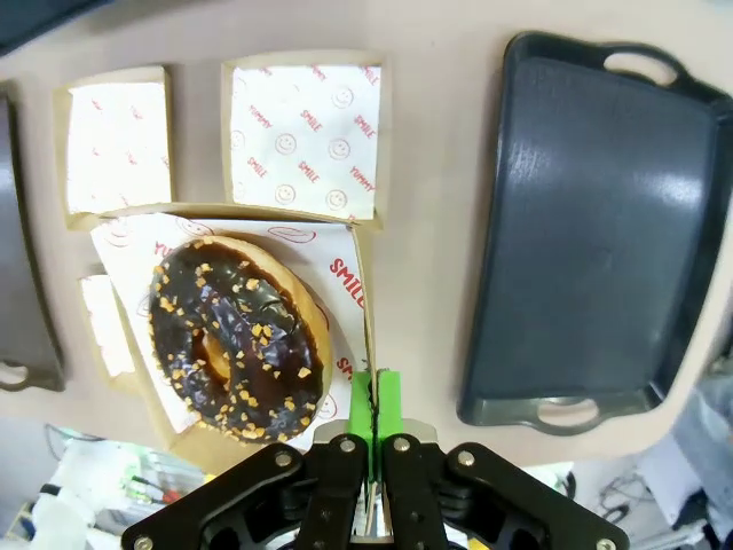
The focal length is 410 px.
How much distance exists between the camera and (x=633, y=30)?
0.916ft

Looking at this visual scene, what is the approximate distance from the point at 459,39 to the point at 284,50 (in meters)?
0.145

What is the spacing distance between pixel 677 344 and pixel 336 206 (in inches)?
16.75

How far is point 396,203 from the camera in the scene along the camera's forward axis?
0.356 metres

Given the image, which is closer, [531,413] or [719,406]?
[531,413]

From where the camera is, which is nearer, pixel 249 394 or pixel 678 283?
pixel 249 394

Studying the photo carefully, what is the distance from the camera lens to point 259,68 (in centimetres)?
30.7

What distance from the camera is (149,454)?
0.682 meters

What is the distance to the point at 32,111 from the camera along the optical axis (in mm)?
309

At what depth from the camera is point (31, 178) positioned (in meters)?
0.338

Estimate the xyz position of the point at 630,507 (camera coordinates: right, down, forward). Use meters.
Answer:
(1.633, 1.381, 1.959)

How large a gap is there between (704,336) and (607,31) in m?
0.395

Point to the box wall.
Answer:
(369, 344)

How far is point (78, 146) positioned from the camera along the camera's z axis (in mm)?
328

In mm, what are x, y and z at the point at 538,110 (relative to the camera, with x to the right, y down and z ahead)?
(146, -149, 314)

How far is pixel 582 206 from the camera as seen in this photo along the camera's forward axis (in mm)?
348

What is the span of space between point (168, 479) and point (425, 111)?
800mm

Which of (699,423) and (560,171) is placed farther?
(699,423)
